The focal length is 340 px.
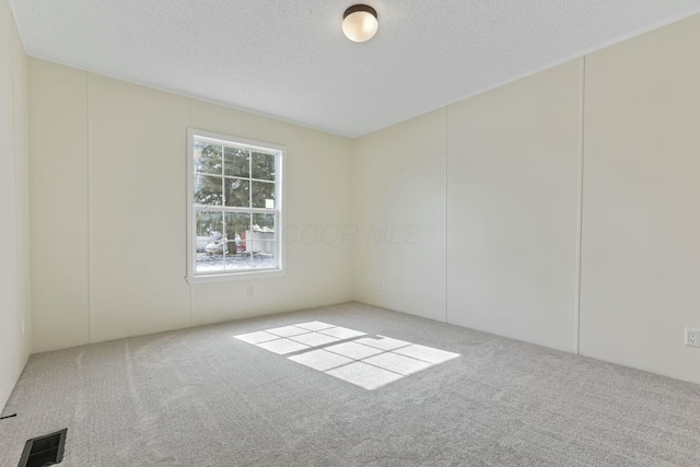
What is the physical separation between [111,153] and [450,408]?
3.73 m

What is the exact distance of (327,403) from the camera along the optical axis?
2146 millimetres

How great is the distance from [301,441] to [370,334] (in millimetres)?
1906

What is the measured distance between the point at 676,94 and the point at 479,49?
4.72ft

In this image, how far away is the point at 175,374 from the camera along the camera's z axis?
101 inches

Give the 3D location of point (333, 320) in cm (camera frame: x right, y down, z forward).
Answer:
(-21, 108, 414)

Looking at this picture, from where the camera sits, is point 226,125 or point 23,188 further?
point 226,125

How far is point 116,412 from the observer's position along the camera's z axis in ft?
6.57

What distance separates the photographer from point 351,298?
5359mm

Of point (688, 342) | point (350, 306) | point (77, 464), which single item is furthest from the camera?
point (350, 306)

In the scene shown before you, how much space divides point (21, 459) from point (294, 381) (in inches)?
56.9

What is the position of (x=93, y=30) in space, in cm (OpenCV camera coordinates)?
(-196, -155, 256)

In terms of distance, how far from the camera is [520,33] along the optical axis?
8.43ft

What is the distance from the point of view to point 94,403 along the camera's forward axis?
2117 mm

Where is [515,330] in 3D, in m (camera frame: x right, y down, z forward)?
(1.68, 0.98, 3.40)

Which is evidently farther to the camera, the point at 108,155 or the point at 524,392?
the point at 108,155

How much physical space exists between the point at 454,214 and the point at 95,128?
3810 mm

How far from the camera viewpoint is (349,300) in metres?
5.32

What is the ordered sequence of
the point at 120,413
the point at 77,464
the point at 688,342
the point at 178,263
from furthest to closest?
the point at 178,263
the point at 688,342
the point at 120,413
the point at 77,464

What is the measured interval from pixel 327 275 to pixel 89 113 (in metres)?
3.35

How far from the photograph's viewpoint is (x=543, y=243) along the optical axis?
318 cm

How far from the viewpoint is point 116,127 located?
335 cm
